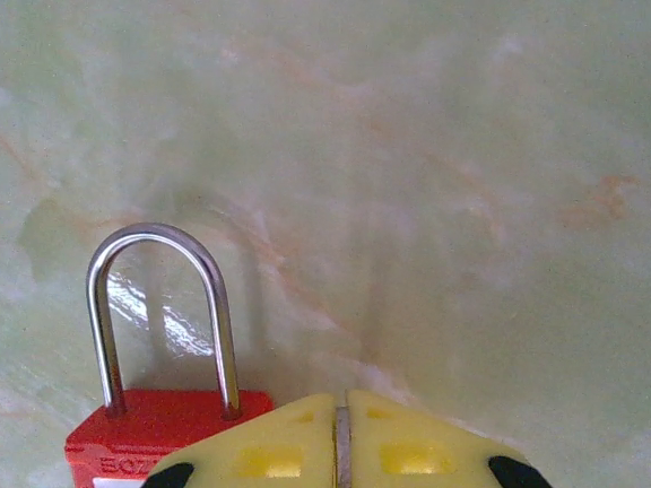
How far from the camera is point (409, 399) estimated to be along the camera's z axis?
0.098 meters

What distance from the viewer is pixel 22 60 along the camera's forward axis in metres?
0.095

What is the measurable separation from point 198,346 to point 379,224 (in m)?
0.051

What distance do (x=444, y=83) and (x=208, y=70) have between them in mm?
47

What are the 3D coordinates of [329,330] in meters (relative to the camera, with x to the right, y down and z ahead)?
(0.001, 0.019, 0.097)

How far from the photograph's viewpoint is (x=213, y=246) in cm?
9.7

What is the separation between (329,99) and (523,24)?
0.125ft

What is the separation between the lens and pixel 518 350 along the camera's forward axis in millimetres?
92

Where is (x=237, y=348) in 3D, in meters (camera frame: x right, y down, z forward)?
(-0.020, 0.024, 0.101)

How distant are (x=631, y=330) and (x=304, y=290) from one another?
6.7cm

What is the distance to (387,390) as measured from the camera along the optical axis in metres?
0.098

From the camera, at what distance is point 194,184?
0.310 ft

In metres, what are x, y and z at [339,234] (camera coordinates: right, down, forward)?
(0.003, -0.002, 0.092)

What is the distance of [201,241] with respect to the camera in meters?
0.097

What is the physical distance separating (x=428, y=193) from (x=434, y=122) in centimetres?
1.4

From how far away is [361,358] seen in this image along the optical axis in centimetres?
9.7

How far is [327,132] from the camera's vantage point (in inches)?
3.47

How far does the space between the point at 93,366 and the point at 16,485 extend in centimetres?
4.6
